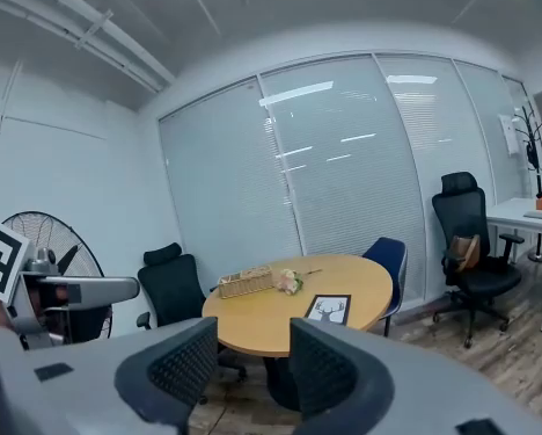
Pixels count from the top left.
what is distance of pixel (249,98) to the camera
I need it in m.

1.33 m

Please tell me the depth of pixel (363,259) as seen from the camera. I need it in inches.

39 in

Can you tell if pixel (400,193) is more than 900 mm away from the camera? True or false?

true

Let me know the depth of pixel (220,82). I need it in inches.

53 in

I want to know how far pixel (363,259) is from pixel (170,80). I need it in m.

2.26 m

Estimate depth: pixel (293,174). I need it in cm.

134 cm

